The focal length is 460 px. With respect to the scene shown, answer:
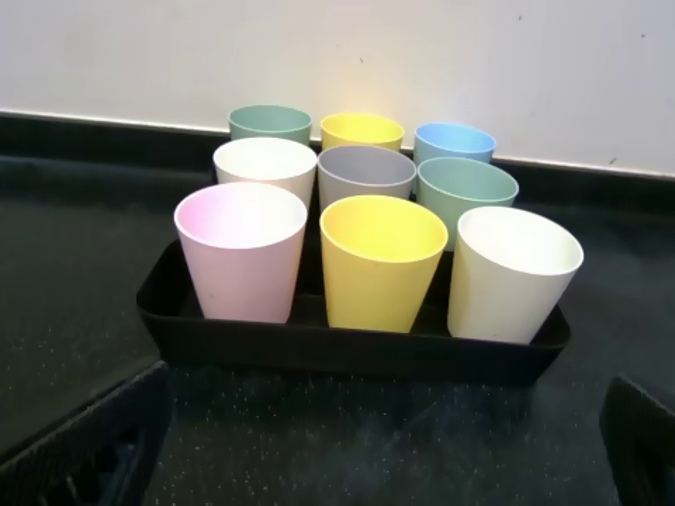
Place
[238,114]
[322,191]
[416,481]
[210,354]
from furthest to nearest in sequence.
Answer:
[238,114], [322,191], [210,354], [416,481]

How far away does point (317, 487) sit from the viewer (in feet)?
0.74

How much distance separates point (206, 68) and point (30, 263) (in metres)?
0.28

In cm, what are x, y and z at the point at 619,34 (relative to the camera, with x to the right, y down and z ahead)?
(29.7, -23.0, 45.9)

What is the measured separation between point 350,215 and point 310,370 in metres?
0.10

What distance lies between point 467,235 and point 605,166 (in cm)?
35.3

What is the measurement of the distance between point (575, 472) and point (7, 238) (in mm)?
449

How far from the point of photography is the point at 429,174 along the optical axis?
370 mm

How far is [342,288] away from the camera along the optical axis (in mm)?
270

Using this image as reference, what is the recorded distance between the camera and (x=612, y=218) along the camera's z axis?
508 millimetres

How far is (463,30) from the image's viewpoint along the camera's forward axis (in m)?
0.47

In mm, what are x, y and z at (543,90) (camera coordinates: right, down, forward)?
(231, -181, 493)

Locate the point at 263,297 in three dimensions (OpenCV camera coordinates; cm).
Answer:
(-4.3, 2.6, 27.3)

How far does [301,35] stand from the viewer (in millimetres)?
488

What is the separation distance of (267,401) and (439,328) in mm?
133

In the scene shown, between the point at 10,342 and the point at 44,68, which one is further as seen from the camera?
the point at 44,68

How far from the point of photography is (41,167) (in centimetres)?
50.6

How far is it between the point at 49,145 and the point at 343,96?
12.98 inches

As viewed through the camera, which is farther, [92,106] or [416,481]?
[92,106]

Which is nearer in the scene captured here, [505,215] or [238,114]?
[505,215]

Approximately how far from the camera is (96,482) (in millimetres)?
77

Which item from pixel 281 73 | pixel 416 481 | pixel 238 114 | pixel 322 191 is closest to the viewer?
pixel 416 481

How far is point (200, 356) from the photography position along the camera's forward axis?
11.19 inches
